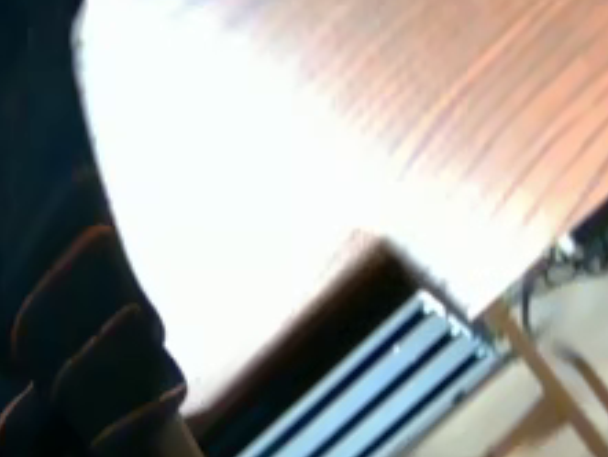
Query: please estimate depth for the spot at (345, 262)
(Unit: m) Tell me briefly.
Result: Its depth is about 0.335 m.
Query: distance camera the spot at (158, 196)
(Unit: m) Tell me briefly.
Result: Around 0.282 m.
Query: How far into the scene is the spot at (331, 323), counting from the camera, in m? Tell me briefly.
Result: 0.346 m from the camera.
